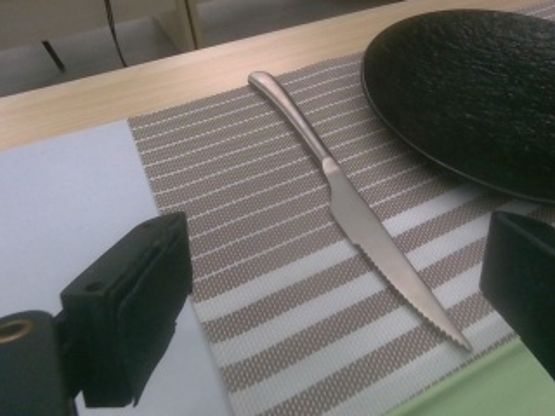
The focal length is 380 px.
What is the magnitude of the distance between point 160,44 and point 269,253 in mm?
1411

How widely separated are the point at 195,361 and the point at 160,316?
9.4 centimetres

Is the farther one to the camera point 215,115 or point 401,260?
point 215,115

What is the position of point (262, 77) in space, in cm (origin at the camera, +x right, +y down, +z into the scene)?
(-1.1, -9.7, 27.9)

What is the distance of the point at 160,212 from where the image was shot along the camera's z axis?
0.707 ft

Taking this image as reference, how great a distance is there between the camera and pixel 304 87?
0.28 meters

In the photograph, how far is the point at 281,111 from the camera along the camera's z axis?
0.872 ft

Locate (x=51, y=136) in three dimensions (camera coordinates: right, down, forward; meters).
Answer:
(-0.169, -0.054, 0.291)

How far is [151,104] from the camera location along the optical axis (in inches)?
12.19

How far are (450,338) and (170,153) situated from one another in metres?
0.19

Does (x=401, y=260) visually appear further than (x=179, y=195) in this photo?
No

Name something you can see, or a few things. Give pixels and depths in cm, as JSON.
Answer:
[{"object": "knife", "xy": [358, 212], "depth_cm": 20.7}, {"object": "striped mat", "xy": [262, 226], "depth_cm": 20.7}, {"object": "plate", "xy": [531, 96], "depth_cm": 25.3}]

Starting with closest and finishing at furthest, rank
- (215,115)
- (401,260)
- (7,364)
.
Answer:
(7,364) → (401,260) → (215,115)

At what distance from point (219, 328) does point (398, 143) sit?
0.522ft

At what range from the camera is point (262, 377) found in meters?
0.16

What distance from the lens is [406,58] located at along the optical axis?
10.74 inches

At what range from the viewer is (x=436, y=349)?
0.16 meters

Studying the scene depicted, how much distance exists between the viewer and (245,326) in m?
0.17
